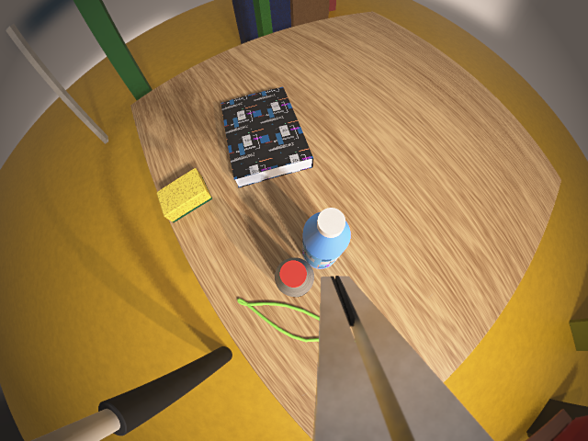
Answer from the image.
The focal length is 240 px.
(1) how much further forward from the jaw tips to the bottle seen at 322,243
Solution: approximately 5 inches
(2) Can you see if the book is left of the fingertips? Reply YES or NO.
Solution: YES
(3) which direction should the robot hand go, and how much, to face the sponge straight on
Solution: 9 inches left, then 1 inch up
